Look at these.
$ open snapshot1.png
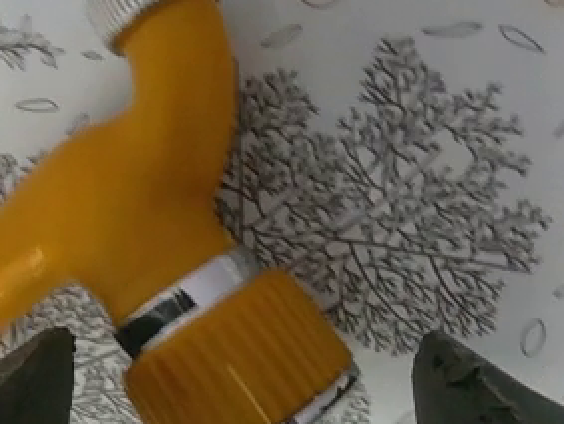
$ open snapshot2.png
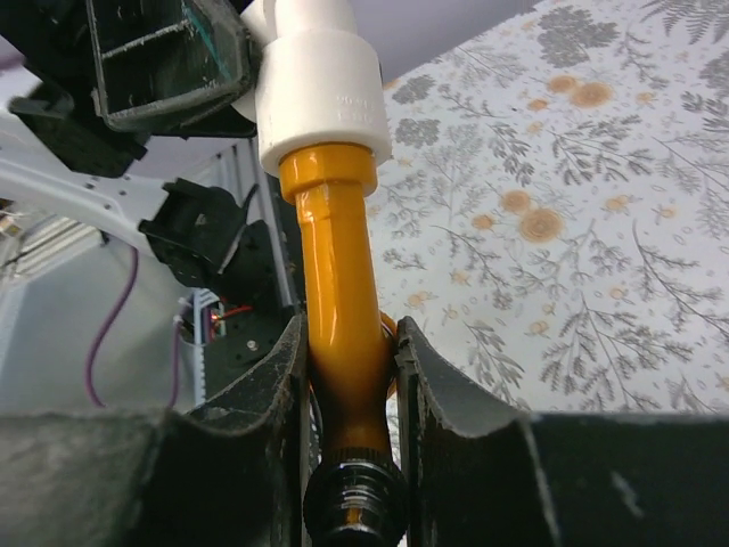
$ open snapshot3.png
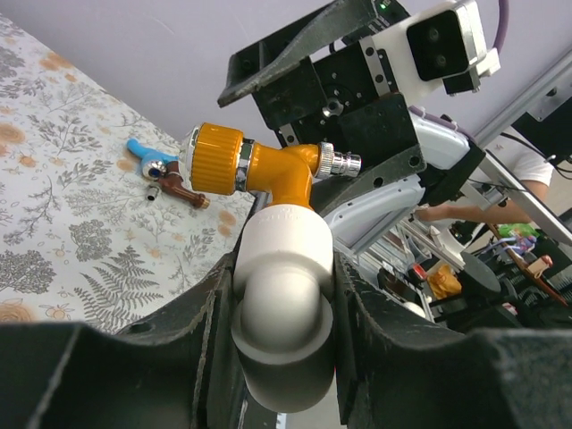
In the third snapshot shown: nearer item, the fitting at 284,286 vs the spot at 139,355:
spot at 139,355
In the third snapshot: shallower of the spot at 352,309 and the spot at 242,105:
spot at 352,309
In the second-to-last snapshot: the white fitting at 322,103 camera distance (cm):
11.7
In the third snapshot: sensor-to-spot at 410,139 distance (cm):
26.3
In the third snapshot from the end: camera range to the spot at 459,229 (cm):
15.2
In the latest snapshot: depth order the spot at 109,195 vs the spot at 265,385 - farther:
spot at 109,195
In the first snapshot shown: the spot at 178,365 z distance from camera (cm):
12.9
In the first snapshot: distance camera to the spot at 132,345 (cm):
13.7
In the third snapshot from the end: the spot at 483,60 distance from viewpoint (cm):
14.5
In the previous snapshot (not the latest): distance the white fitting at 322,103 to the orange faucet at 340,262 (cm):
4.2
